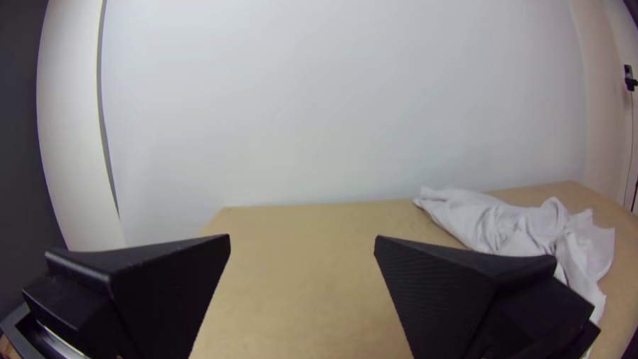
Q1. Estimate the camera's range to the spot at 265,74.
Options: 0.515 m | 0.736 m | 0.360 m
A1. 0.515 m

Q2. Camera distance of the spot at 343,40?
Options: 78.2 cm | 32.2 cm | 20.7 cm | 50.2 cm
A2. 50.2 cm

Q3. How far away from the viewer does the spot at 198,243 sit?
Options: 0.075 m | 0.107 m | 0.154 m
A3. 0.075 m

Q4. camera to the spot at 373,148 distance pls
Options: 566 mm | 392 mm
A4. 566 mm

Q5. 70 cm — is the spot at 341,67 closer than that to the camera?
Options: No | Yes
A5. Yes

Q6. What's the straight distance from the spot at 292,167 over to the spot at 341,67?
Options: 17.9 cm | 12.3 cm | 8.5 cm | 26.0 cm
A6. 26.0 cm

